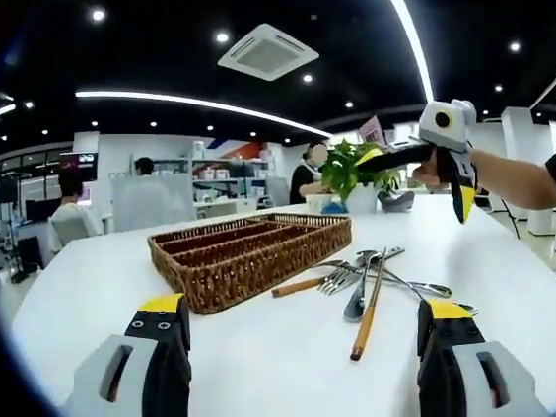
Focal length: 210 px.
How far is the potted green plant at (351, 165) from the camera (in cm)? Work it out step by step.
Actual size ≈ 25.6 cm
Edge pixels: (334, 146), (376, 193)
Size in the image = √((376 − 334)² + (193 − 146)²) = 63 px
Distance from the camera = focal length × actual size / size in the image = 210 × 25.6 / 63 = 85.3 cm
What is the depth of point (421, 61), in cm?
201.4
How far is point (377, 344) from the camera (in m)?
0.126
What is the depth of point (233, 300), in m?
0.197
